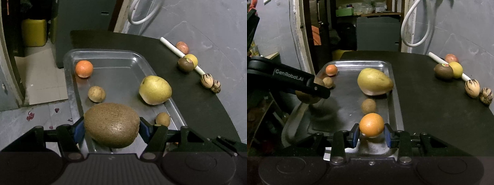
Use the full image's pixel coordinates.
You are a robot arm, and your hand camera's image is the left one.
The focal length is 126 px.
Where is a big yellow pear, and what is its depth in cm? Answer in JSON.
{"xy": [155, 89], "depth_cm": 20.7}
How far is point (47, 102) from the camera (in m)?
0.952
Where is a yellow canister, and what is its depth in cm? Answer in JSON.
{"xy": [33, 32], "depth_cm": 114.6}
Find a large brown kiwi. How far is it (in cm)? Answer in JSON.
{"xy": [111, 124], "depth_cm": 12.2}
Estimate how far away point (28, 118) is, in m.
0.814
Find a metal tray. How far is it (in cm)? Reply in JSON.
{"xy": [103, 52], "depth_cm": 29.1}
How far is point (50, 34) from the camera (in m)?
1.300
